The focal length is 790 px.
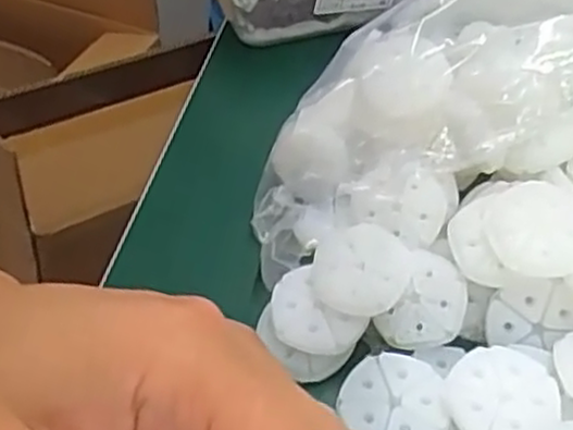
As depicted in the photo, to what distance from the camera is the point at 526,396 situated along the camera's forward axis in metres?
0.272

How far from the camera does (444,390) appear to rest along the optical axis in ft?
0.925

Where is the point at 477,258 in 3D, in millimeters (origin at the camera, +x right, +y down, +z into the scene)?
(72, 16, 303)

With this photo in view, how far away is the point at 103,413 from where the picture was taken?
175 mm

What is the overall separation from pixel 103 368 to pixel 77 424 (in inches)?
0.54

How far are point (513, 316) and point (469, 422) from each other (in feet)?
0.180

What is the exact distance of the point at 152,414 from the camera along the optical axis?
17.3 cm

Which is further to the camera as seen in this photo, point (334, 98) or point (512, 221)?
point (334, 98)

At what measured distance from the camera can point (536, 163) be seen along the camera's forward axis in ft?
1.066

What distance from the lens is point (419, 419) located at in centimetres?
28.1

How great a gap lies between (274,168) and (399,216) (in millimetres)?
70

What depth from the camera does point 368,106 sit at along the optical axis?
0.349 metres

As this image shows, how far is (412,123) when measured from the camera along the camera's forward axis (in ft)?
1.090

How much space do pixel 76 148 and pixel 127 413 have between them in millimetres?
683

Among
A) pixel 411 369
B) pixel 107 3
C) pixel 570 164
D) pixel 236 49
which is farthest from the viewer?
pixel 107 3

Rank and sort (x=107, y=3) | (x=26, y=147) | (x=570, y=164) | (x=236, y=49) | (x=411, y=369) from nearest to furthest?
(x=411, y=369), (x=570, y=164), (x=236, y=49), (x=26, y=147), (x=107, y=3)

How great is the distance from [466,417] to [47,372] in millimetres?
153

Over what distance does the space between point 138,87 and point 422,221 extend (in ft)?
2.051

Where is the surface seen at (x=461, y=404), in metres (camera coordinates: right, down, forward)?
(0.059, 0.064, 0.276)

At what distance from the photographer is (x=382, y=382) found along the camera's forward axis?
11.48 inches

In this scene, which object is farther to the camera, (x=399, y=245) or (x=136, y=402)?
(x=399, y=245)

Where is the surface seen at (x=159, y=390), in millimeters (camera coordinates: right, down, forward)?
(-28, 38, 173)

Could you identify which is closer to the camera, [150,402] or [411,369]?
[150,402]
